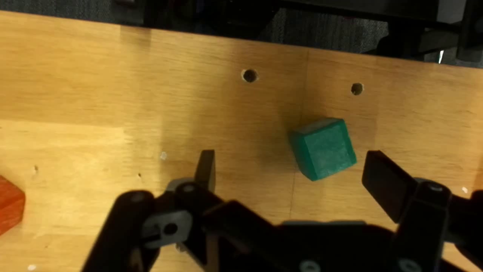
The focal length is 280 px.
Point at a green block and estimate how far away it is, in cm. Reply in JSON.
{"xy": [328, 153], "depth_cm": 18.3}
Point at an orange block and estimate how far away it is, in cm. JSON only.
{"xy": [10, 206], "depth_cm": 17.1}
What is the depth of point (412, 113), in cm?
21.5
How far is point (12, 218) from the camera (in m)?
0.176
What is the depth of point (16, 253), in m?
0.189
